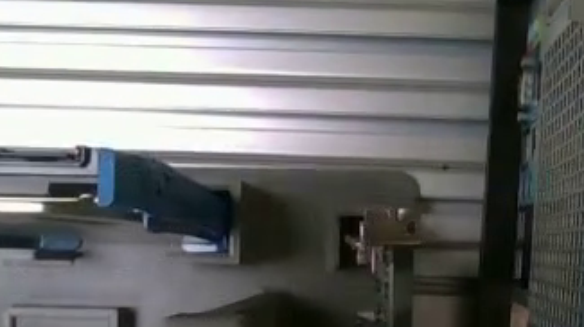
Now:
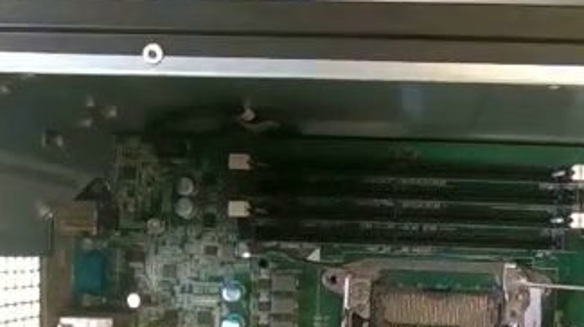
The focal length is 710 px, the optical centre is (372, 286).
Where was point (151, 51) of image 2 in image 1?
out of view
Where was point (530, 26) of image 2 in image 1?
out of view
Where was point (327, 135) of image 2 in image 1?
out of view
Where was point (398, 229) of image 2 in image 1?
out of view
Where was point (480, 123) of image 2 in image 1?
out of view
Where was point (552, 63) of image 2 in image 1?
out of view
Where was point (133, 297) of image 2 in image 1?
out of view
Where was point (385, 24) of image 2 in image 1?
out of view
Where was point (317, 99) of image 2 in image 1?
out of view
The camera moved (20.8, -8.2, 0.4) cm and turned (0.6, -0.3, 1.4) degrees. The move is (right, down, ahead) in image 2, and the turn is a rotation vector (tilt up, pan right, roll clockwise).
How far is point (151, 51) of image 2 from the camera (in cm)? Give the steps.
Match in image 1: out of view, so can't triangulate
Depth ≈ 17.3 cm
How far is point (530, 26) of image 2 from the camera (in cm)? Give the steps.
Match in image 1: out of view, so can't triangulate
Depth ≈ 16.8 cm
